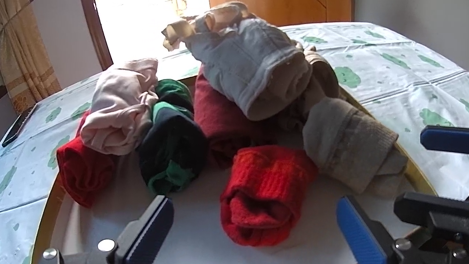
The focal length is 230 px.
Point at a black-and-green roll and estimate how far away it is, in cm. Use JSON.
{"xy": [172, 147], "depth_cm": 14.7}
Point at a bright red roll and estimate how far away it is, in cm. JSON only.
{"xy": [264, 195], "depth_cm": 11.4}
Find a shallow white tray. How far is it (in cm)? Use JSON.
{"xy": [194, 257], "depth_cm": 12.2}
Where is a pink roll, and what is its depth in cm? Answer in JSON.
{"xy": [121, 110], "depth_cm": 14.4}
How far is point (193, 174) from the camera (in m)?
0.16
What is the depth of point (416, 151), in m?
0.17
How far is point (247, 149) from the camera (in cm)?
14.0
